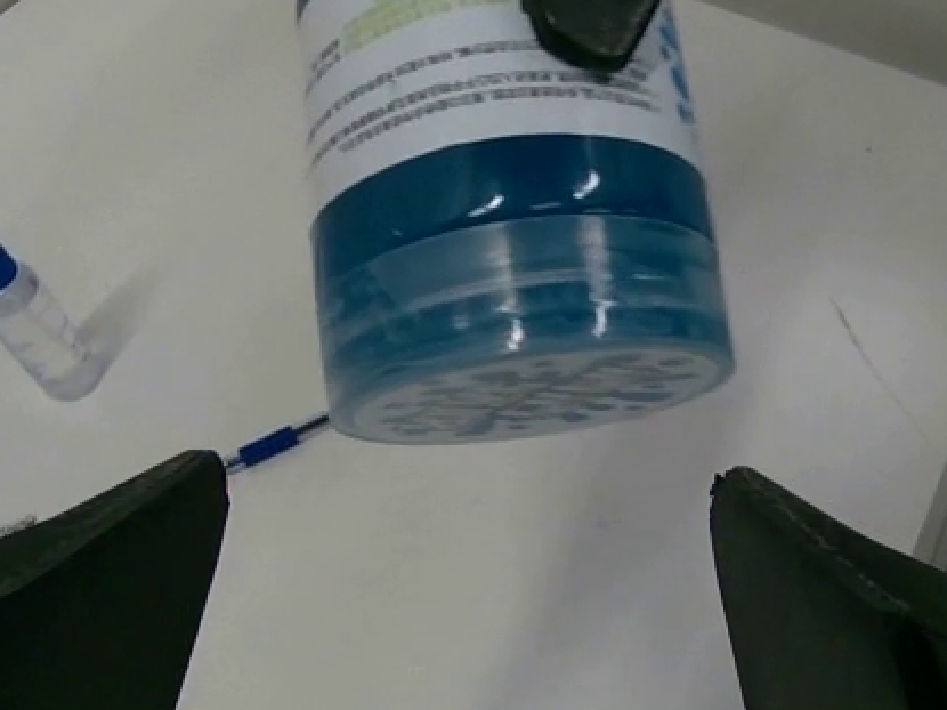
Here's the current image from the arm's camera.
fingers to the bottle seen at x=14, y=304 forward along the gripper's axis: 20.5 centimeters.
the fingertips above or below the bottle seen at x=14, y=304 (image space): Below.
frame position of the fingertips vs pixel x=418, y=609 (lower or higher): Higher.
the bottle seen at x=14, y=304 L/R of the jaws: Left.
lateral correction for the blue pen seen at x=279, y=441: Left: 10.7 centimeters.
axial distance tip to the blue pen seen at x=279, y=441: 18.2 centimeters.
